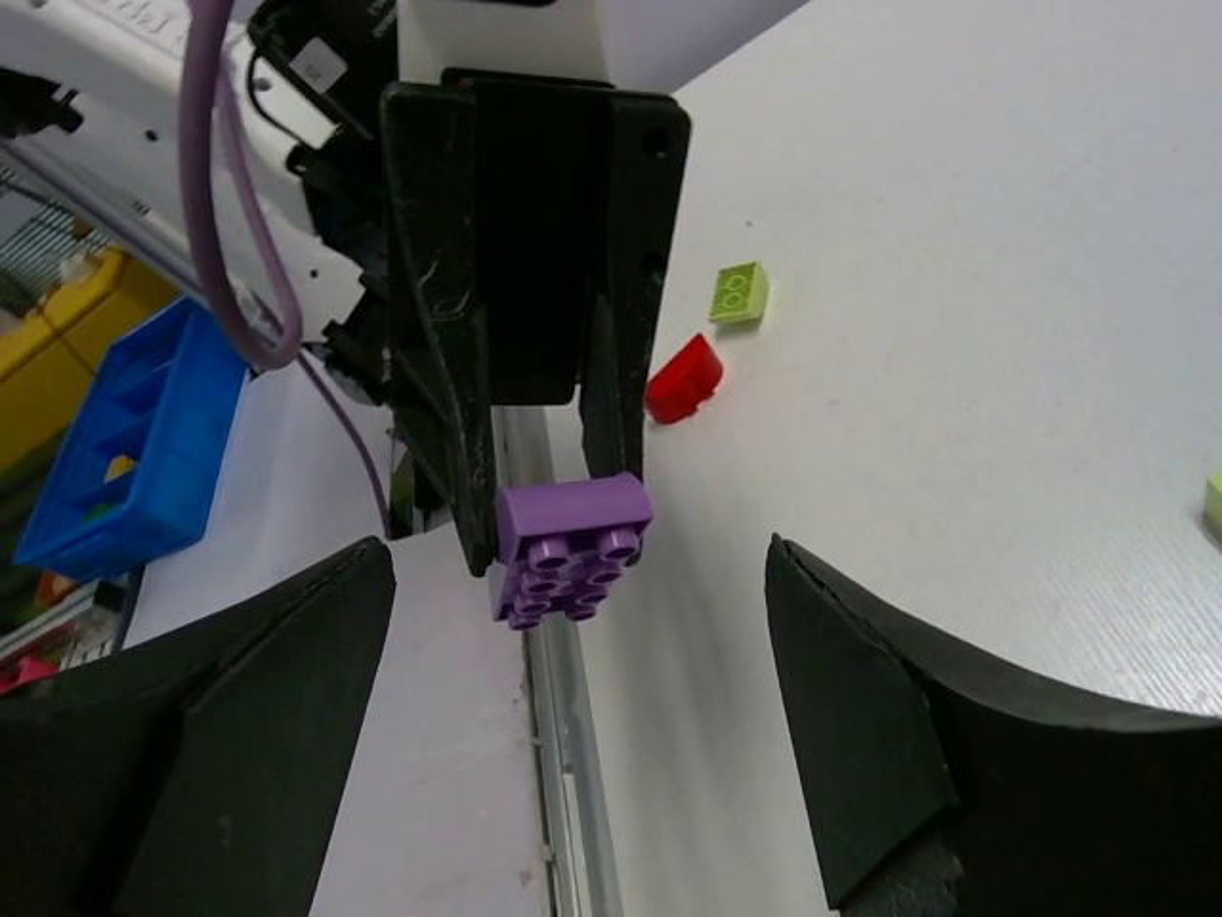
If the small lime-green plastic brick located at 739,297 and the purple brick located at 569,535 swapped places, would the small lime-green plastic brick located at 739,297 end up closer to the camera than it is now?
yes
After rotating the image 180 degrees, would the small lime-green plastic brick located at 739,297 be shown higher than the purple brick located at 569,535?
no
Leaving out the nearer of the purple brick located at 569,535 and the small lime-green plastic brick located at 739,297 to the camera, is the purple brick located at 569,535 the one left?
no
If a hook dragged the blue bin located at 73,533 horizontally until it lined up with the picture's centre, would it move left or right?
right
